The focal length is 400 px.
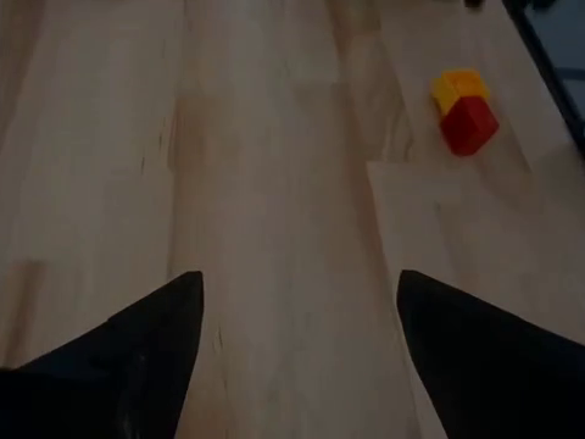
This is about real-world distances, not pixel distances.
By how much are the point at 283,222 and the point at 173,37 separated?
190mm

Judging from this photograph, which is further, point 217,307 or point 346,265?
point 346,265

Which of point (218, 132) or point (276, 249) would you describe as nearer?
point (276, 249)

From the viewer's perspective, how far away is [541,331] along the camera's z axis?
0.241 feet

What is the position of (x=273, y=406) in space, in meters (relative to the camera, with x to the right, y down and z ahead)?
(-0.010, 0.099, 0.208)

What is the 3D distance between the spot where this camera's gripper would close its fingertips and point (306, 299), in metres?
0.13

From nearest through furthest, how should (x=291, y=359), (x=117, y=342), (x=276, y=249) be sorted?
(x=117, y=342) < (x=291, y=359) < (x=276, y=249)

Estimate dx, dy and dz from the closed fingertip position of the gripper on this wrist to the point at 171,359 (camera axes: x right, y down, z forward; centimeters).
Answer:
(-2.8, 0.8, -3.1)

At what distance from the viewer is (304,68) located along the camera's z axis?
333 millimetres

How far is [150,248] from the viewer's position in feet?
0.77

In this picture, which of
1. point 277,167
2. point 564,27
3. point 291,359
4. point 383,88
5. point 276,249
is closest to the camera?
point 291,359

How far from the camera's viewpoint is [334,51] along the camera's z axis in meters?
0.35

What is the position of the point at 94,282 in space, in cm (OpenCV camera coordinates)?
(-11.4, 3.6, 21.9)

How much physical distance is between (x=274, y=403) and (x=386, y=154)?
0.637 feet

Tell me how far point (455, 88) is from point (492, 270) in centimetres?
14.5

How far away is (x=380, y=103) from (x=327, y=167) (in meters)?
0.09

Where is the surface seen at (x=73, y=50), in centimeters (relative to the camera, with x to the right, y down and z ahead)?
(-17.1, -13.2, 29.7)

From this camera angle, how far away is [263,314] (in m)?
0.23

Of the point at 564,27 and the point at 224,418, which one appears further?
the point at 564,27

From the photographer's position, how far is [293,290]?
0.24 meters

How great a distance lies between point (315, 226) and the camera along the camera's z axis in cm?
26.4

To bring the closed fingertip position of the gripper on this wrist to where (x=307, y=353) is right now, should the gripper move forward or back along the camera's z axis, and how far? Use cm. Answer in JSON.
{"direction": "forward", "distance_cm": 11.5}

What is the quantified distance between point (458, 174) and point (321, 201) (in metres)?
0.12

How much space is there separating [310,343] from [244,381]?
0.04 meters

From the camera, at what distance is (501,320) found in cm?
7.7

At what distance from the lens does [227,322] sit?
0.22 metres

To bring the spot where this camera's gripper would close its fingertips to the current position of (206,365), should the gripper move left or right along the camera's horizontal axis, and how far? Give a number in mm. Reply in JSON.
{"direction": "left", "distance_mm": 50}
